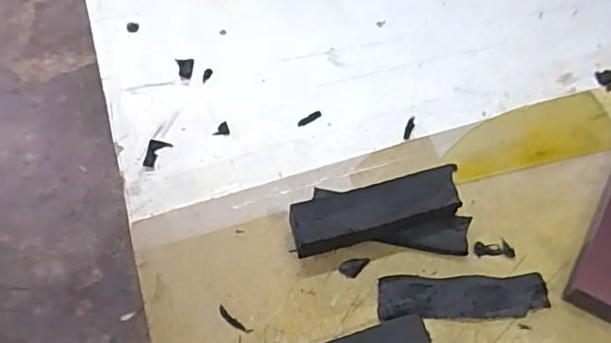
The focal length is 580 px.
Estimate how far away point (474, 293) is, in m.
0.285
